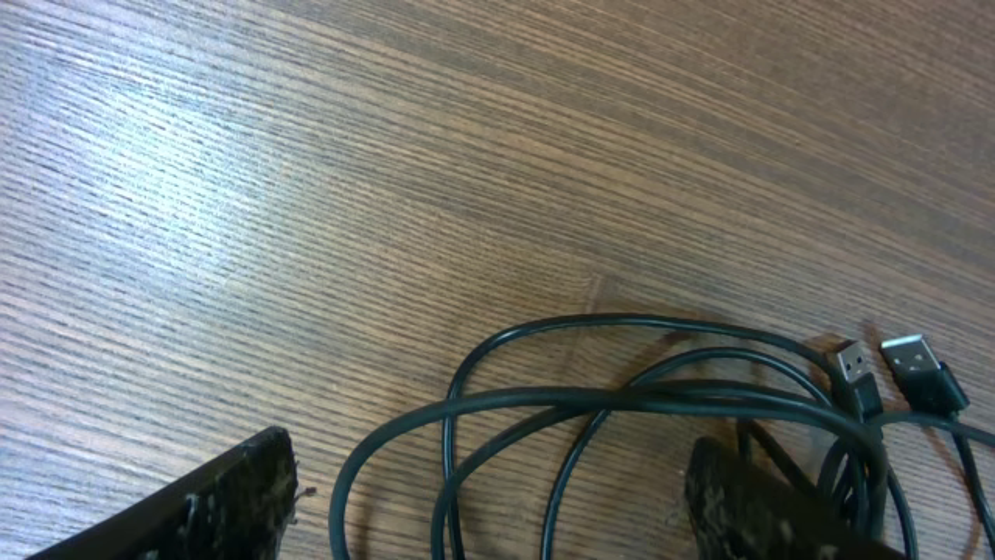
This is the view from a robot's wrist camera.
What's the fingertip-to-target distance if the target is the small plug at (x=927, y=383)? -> Approximately 17 centimetres.
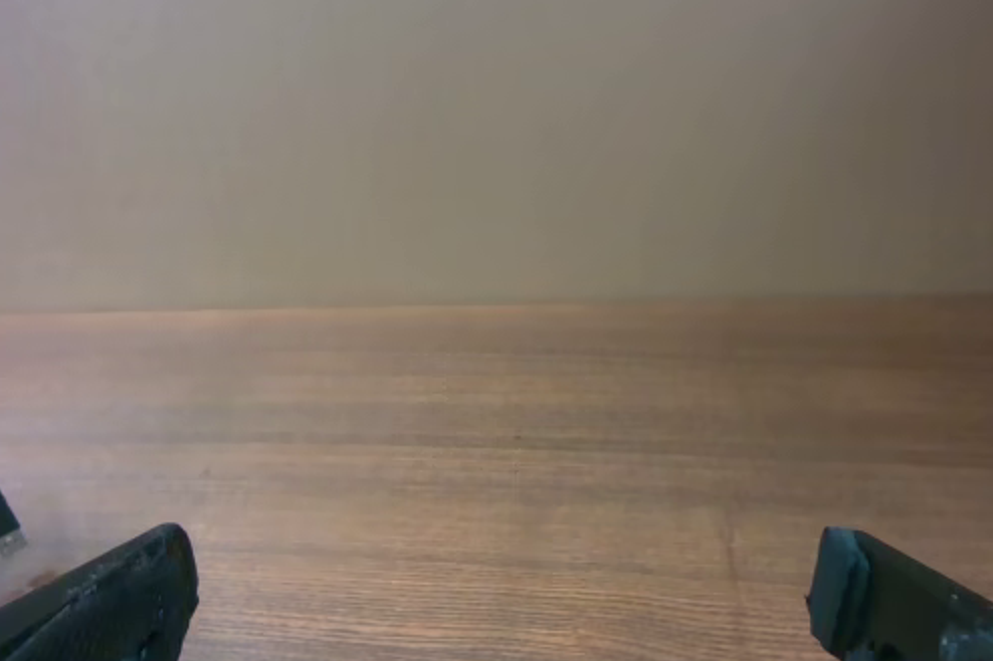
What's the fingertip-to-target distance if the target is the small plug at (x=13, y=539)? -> Approximately 42 centimetres.
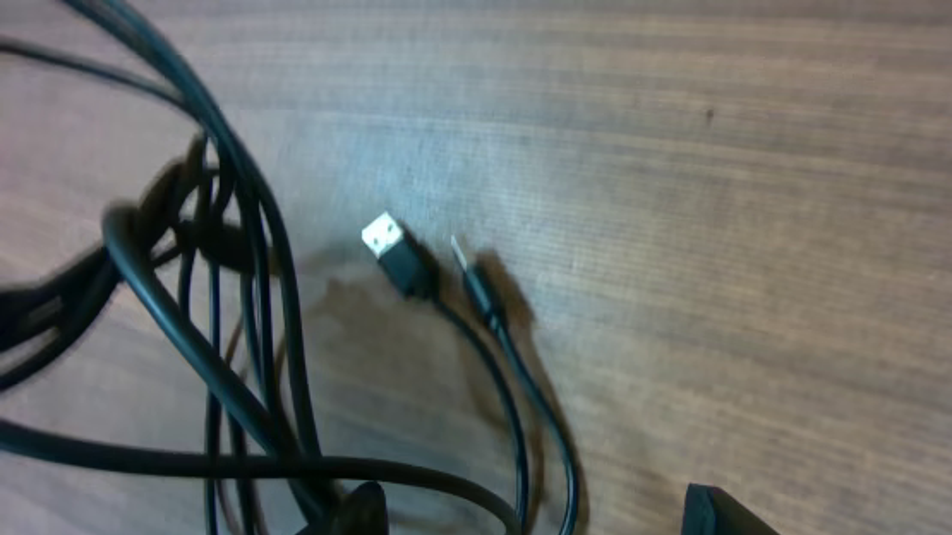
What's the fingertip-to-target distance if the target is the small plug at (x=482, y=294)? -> Approximately 9 centimetres.
